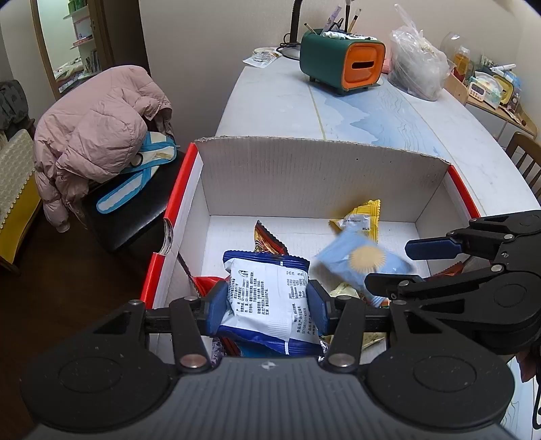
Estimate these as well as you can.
Question: What distance separates the white-and-blue printed snack packet at column 267, row 294 from the camera? (in cm)
Answer: 14.4

Question: In this picture, how far from the camera is the red-edged white cardboard box at column 304, row 169? (in cm)
Answer: 24.6

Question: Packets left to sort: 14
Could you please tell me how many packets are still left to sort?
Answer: 14 packets

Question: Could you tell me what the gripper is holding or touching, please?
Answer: It appears to be holding a white and blue printed packet between its fingers.

Question: how far away is the green-and-orange desk organiser at column 342, row 64 from the camera in this shot
(in cm)
Answer: 45.1

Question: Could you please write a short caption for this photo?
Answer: A black gripper reaches into an open box of assorted packets beside a white table.

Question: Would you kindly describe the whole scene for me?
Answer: A black gripper is over an open box with red edges that contains several colourful packets. Behind it is a white table with a green and orange container and a clear plastic bag on top. To the left, a pink jacket is draped over a dark chair.

